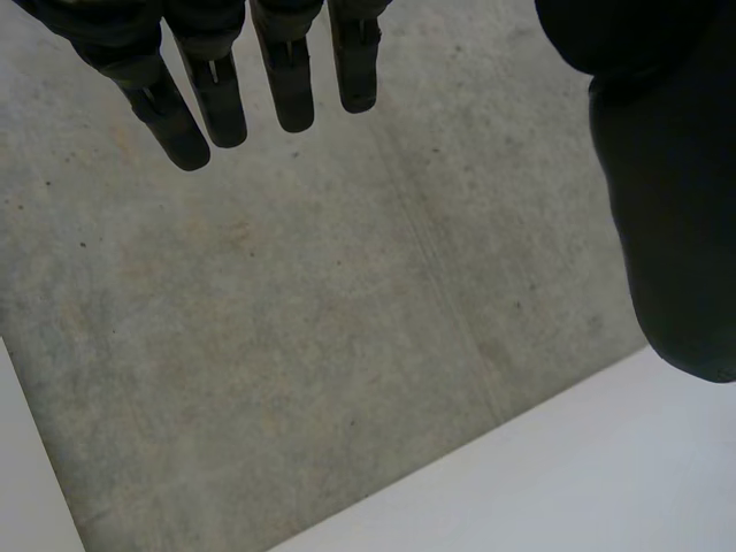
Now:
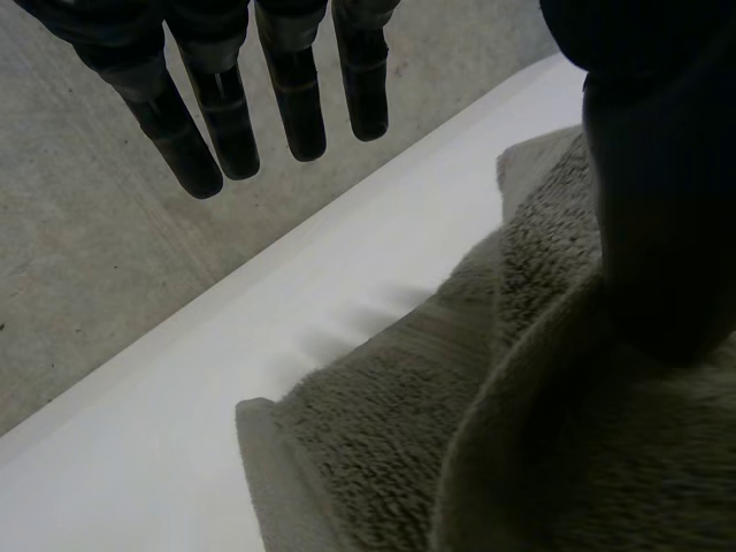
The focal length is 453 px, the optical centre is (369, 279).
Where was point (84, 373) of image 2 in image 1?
[395, 478]
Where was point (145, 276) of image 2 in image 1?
[454, 404]
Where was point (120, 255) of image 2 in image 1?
[440, 383]
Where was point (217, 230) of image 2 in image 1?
[514, 375]
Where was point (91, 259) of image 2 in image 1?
[420, 382]
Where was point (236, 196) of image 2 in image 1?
[533, 348]
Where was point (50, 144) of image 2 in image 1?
[414, 290]
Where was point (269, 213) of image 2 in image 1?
[556, 367]
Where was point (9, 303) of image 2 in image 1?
[361, 406]
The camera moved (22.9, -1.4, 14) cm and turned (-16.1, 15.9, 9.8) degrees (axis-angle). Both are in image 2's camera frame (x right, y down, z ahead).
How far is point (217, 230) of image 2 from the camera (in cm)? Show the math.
Match in image 1: (514, 375)
Lens distortion: small
Without the rotation = (514, 375) rotated by (16.1, -15.9, -9.8) degrees = (385, 231)
Disparity in x = 385 − 217 = 168 px
Pixels from centre = 385 − 369 = 16 px
Depth = (focal length × move right − pixels from centre × move ahead) ÷ disparity = (453 × 22.9 − 16 × 14) ÷ 168 = (10373.7 − 224) ÷ 168 = 10149.7 ÷ 168 = 60.4 cm
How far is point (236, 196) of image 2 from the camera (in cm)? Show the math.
Match in image 1: (533, 348)
Lens distortion: small
Without the rotation = (533, 348) rotated by (16.1, -15.9, -9.8) degrees = (399, 202)
Disparity in x = 399 − 236 = 163 px
Pixels from centre = 399 − 369 = 30 px
Depth = (focal length × move right − pixels from centre × move ahead) ÷ disparity = (453 × 22.9 − 30 × 14) ÷ 163 = (10373.7 − 420) ÷ 163 = 9953.7 ÷ 163 = 61.1 cm
